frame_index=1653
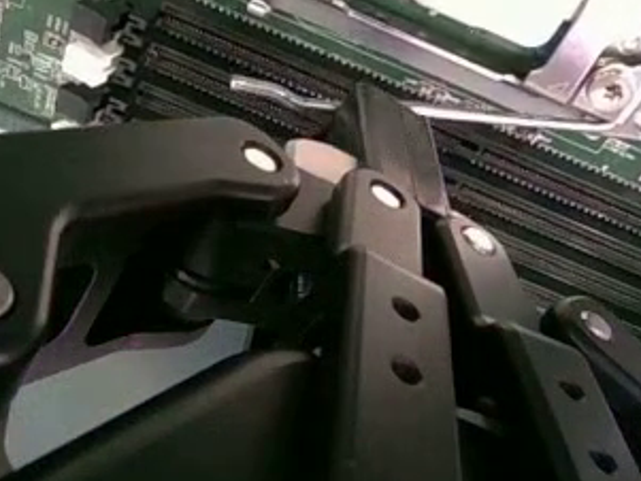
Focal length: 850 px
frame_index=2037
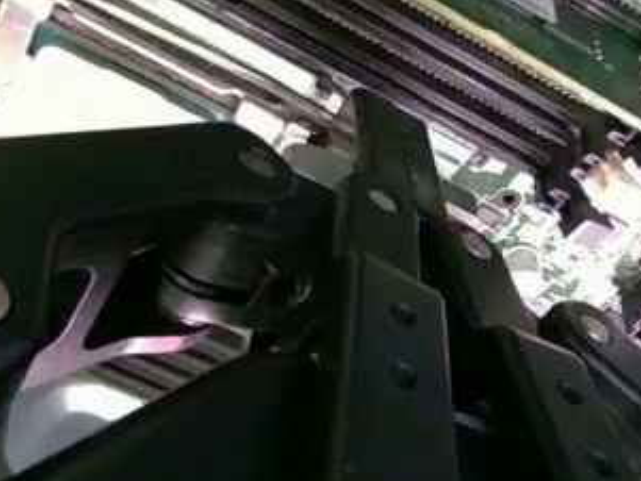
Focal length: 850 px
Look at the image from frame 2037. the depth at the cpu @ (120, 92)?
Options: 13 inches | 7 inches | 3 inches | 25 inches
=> 7 inches
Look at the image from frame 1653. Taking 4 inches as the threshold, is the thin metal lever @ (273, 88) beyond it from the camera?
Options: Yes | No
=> Yes
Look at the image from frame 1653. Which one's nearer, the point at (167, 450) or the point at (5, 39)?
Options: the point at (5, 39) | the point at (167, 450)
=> the point at (167, 450)
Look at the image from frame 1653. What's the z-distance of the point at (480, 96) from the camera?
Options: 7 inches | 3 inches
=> 7 inches
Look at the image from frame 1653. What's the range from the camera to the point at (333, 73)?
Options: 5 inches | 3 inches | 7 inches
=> 7 inches
